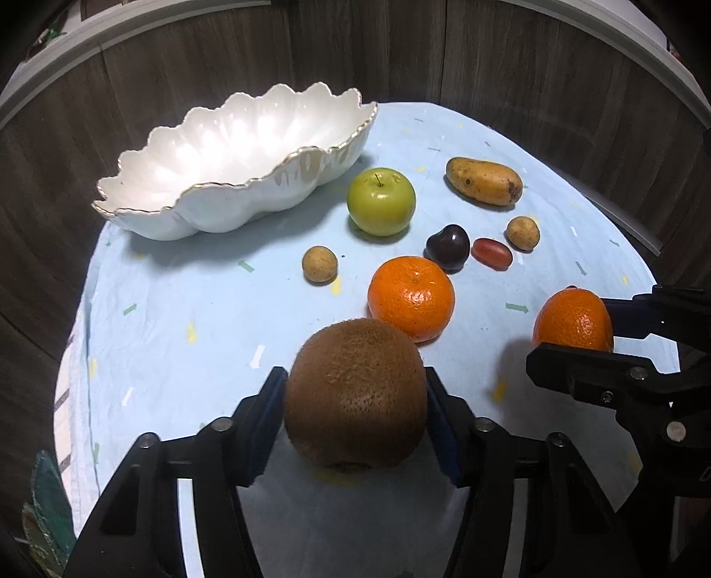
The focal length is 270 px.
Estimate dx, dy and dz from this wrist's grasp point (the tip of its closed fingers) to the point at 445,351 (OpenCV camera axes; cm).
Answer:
(5.0, -0.9, 0.9)

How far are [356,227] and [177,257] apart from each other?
14.7cm

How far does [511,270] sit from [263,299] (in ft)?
0.556

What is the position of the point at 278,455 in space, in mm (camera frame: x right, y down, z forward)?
(-34, 71, 110)

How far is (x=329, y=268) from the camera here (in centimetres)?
16.1

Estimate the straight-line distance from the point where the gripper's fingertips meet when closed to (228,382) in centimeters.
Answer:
6.6

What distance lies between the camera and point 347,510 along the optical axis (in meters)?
0.095

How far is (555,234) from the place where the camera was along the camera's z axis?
19.1 cm

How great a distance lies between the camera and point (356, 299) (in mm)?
162

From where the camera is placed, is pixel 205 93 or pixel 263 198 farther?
pixel 205 93

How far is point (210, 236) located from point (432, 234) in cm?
17.6

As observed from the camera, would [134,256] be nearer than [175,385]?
No

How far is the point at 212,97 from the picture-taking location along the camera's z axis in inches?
15.09

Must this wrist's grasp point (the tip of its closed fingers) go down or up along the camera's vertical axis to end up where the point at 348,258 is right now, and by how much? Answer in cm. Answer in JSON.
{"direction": "up", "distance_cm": 6.5}

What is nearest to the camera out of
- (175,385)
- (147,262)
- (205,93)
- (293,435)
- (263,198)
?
(293,435)

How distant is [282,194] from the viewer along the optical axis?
163 millimetres

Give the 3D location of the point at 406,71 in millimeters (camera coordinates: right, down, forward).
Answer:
(109, -461, 393)

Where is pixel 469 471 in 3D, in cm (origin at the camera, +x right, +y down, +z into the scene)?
(3.4, 4.8, 6.3)

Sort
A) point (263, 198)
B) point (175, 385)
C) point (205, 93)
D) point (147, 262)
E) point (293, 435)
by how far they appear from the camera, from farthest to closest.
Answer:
1. point (205, 93)
2. point (147, 262)
3. point (263, 198)
4. point (175, 385)
5. point (293, 435)

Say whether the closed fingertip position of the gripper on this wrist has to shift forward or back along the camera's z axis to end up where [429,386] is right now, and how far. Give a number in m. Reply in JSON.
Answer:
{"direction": "back", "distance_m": 0.029}

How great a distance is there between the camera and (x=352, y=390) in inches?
3.26

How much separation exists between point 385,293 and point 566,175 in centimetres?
53.0

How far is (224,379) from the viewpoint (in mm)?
132

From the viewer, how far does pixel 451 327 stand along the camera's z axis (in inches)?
5.80

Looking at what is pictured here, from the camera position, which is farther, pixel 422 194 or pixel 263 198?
pixel 422 194

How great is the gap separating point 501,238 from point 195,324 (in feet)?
0.748

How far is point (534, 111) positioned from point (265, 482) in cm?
60.6
